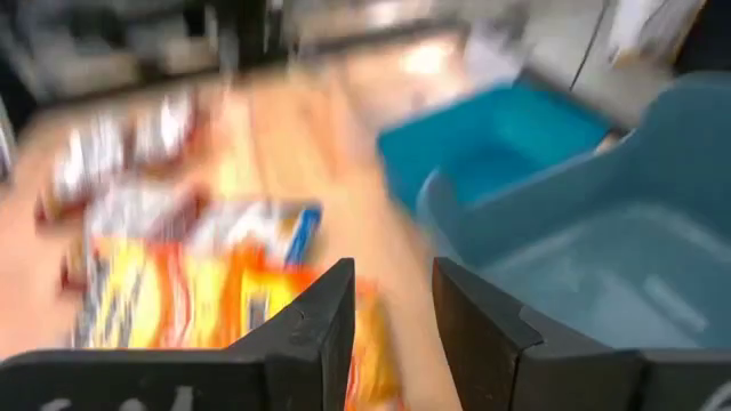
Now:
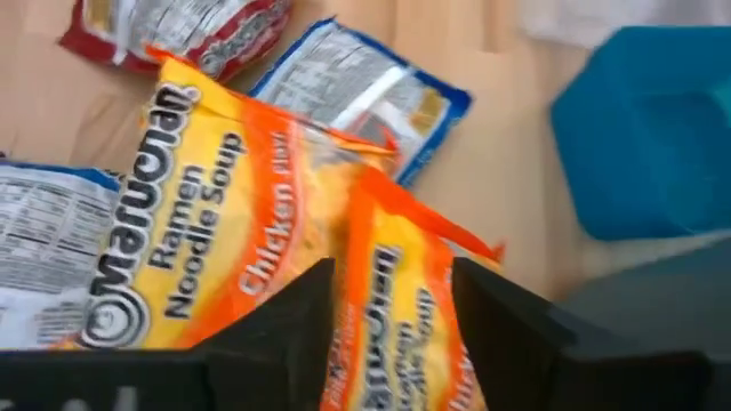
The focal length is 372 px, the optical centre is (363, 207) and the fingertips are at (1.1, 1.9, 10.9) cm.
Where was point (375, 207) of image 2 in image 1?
[242, 268]
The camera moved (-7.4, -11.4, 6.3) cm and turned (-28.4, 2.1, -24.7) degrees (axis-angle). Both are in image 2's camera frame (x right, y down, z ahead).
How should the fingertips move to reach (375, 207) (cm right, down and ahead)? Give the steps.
Match in image 1: (242, 268)
Lens distortion: small
Without the rotation = (242, 268) rotated by (28.4, -2.1, 24.7) degrees = (243, 17)
Shift in y = 17 − 207 = -190 px
Pixels from centre = 17 − 207 = -190 px
Depth = (focal length × move down − pixels from centre × move ahead) / shift = (372 × (-11.4) − (-190) × 6.3) / (-190) = (-4240.8 − (-1197)) / (-190) = -3043.8 / (-190) = 16.0 cm
Right of the camera = (x − centre x) × depth / focal length = (375 − 363) × 16.0 / 372 = 0.5 cm
Down from the camera = (y − centre y) × depth / focal length = (207 − 207) × 16.0 / 372 = 0.0 cm
Offset = (right, down, depth) − fingertips = (0.5, 0.0, 16.0) − (1.1, 1.9, 10.9) = (-0.6, -1.9, 5.1) cm
Between the fingers? no
